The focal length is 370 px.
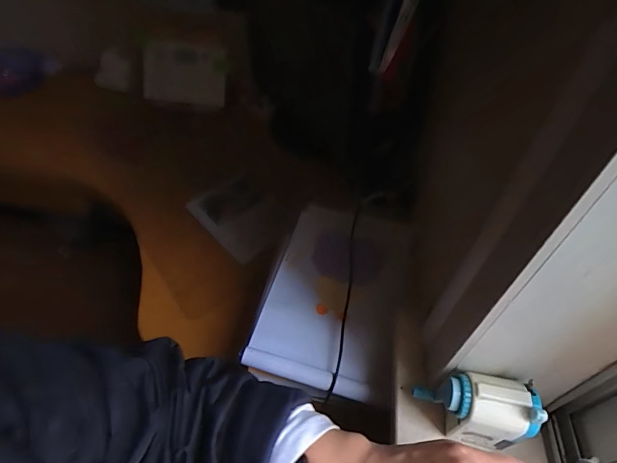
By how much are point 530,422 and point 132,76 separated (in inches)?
44.70

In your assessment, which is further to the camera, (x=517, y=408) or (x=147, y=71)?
(x=147, y=71)

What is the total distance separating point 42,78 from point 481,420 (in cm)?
123.2

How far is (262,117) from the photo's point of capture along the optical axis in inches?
40.48

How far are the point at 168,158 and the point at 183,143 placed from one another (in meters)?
0.062

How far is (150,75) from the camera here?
0.944 metres

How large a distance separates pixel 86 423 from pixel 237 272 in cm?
44.7

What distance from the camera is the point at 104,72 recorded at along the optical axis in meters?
1.030

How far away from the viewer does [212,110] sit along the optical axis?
3.304 feet

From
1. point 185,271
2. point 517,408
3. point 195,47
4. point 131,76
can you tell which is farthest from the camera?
point 131,76

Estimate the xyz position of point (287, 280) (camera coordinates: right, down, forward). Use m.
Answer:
(-0.029, 0.068, 0.519)

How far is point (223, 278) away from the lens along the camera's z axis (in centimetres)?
68.7

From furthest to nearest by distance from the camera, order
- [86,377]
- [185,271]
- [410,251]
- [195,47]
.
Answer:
[195,47], [185,271], [410,251], [86,377]

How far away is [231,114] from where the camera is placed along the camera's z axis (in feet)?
3.344

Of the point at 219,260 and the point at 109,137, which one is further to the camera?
the point at 109,137

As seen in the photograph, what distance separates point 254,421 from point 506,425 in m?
0.204

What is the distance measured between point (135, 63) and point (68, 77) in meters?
0.192

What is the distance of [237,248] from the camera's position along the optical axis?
28.62 inches

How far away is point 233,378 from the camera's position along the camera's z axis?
0.337 metres

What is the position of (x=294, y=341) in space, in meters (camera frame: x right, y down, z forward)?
(-0.017, 0.137, 0.463)

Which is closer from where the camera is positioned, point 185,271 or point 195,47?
point 185,271

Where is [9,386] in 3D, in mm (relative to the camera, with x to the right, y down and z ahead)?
(-176, 91, 219)

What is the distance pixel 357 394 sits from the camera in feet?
1.409
